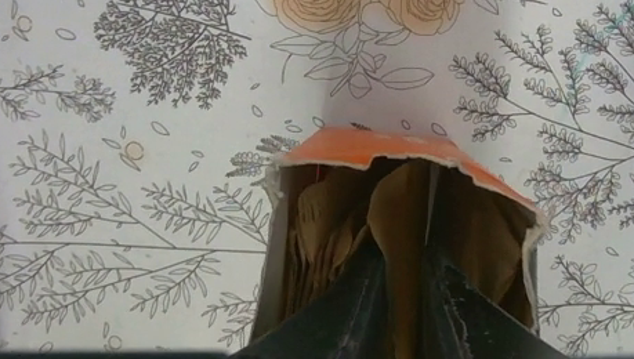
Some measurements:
Weighing pixel (416, 29) against pixel (64, 311) for camera distance, the nearer is pixel (416, 29).
From where the picture was taken, pixel (176, 167) is about 0.252 m away.
The z-distance from the camera to pixel (359, 2) is 0.231 m.
From the lens, pixel (263, 29) is about 0.238 m away.
Looking through the camera, pixel (625, 268) is about 0.229 m away.
The camera's distance to pixel (473, 116) comes out to 0.230 m.
The segment joining pixel (263, 29) and pixel (176, 167) has a length of 0.066 m.
